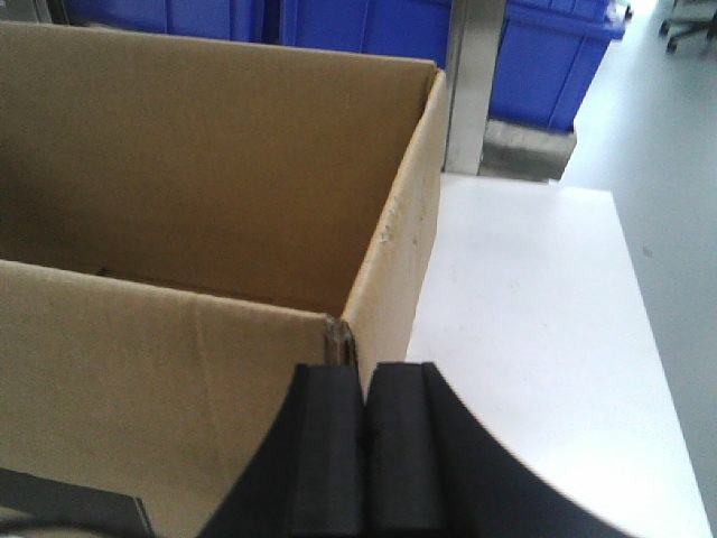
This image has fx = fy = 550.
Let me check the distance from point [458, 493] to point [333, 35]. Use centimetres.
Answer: around 78.9 centimetres
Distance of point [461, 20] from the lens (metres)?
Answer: around 0.641 metres
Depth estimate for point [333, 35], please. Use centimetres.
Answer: around 78.6 centimetres
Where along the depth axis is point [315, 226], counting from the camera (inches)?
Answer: around 18.0 inches
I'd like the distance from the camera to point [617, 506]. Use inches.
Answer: around 15.9 inches
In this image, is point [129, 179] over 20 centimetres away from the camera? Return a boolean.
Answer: true
